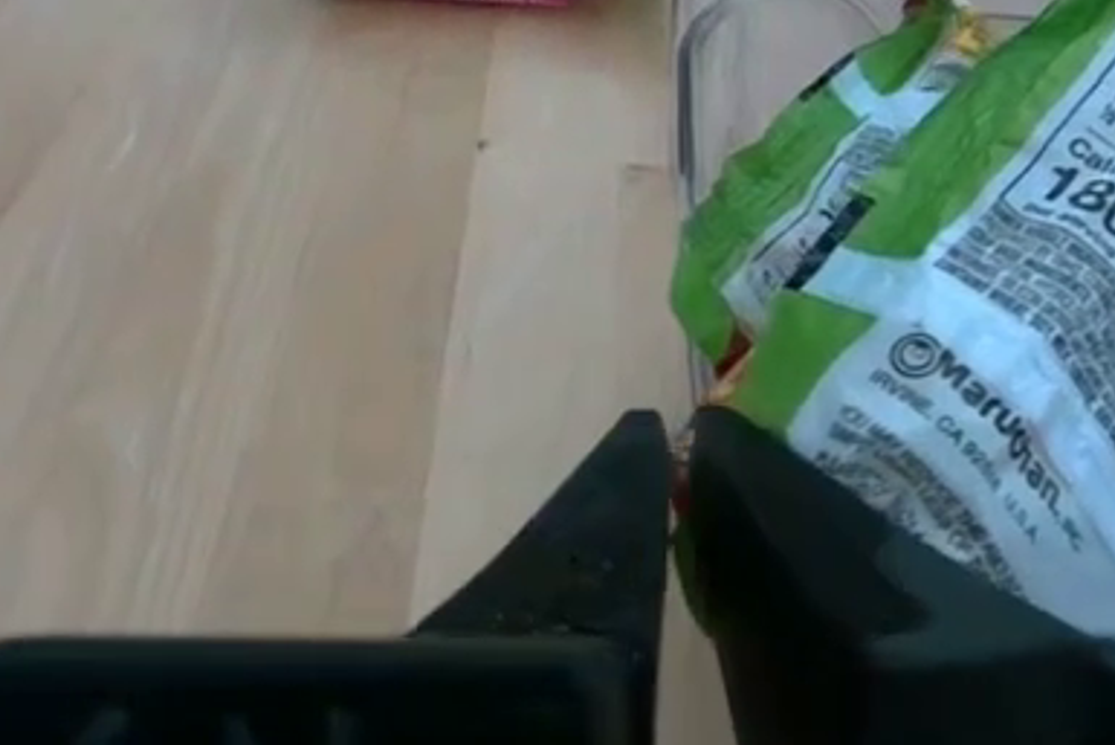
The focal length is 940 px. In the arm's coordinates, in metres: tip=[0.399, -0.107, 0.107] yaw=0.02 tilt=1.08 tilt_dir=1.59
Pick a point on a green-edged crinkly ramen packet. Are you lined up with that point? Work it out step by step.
Green-edged crinkly ramen packet: pixel (1032, 360)
Where the gripper would land if it went straight down: (623, 729)
Error right in the image ~ 0.035 m
Error up in the image ~ -0.001 m
Image right, in the arm's axes = (cos(yaw), sin(yaw)) = (cos(0.02), sin(0.02)) = (1.000, 0.020)
Image up, in the arm's axes = (-sin(yaw), cos(yaw)) = (-0.020, 1.000)
Move = error right * image right + error up * image up = 0.035 * (1.000, 0.020) + (-0.001) * (-0.020, 1.000) = (0.035, 0.000) m
Target = tip + move = (0.399, -0.107) + (0.035, 0.000) = (0.434, -0.107) m
Distance to move = sqrt(0.035**2 + 0.000**2) = 0.035 m
Lined up (within 0.02 m)? 0.035 >= 0.02, so no
